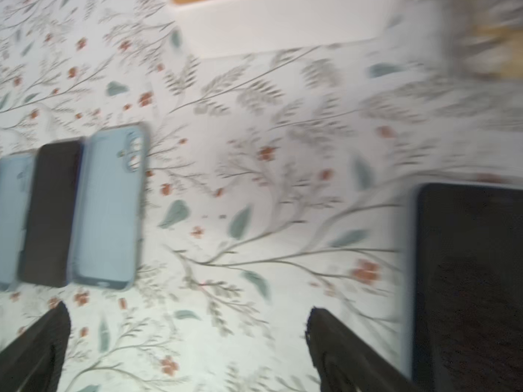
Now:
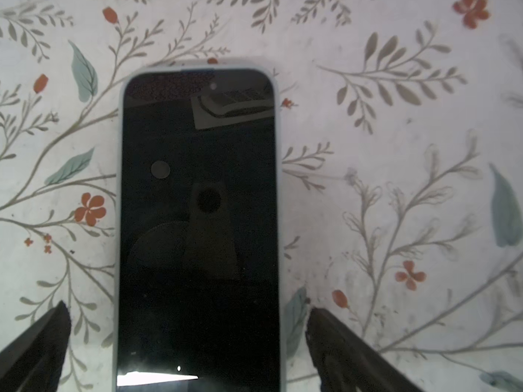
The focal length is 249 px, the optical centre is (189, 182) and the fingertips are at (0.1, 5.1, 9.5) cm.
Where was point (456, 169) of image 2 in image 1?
out of view
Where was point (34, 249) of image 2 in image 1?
[319, 291]
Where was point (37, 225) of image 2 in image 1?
[321, 274]
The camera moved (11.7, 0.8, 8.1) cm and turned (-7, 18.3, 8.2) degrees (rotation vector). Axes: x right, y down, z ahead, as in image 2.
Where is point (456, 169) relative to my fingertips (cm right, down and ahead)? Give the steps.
In image 1: out of view, so can't triangulate
Depth ≈ 11.8 cm
Right of the camera = (x - centre x) × depth / focal length = (456 - 189) × 11.8 / 249 = 12.7 cm
Down from the camera = (y - centre y) × depth / focal length = (169 - 182) × 11.8 / 249 = -0.6 cm
From the fingertips = (right, down, depth) - fingertips = (12.7, -0.6, 11.8) - (0.1, 5.1, 9.5) = (12.6, -5.7, 2.3) cm
Would the fingertips close on that exact spot? no
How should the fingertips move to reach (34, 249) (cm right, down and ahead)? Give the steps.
In image 1: (319, 291)
Lens distortion: small
With the camera's turn undone = (319, 291) rotated by (7, -18.3, -8.2) degrees = (237, 236)
Parallax in x = 237 - 34 = 203 px
Pixels from centre = 237 - 189 = 48 px
Depth = (focal length × move right - pixels from centre × move ahead) / parallax = (249 × 11.7 - 48 × 8.1) / 203 = (2913.3 - 388.8) / 203 = 2524.5 / 203 = 12.4 cm
Right of the camera ≈ -7.7 cm
Down from the camera ≈ 3.1 cm
From the fingertips = (right, down, depth) - fingertips = (-7.7, 3.1, 12.4) - (0.1, 5.1, 9.5) = (-7.8, -2.0, 2.9) cm
Would the fingertips close on that exact spot? no
